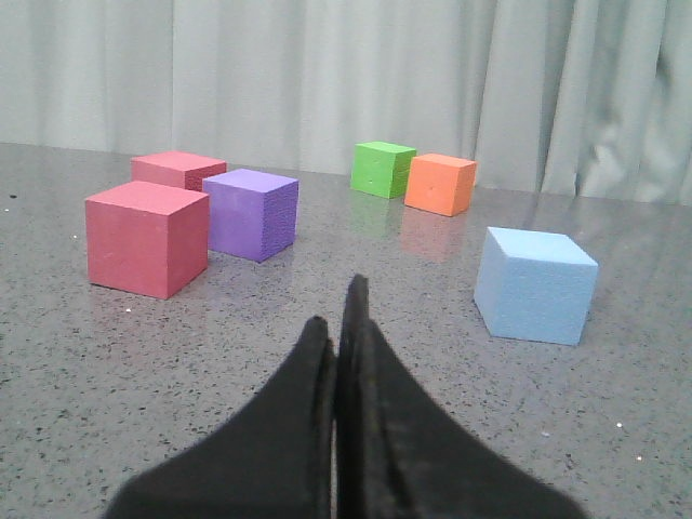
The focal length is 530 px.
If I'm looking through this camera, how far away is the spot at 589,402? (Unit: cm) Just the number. 29.6
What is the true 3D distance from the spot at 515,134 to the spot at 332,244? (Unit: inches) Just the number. 16.0
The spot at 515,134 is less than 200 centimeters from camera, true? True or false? True.
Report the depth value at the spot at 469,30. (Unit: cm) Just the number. 74.2
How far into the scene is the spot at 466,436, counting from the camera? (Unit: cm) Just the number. 7.4
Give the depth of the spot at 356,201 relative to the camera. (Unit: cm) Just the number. 64.5
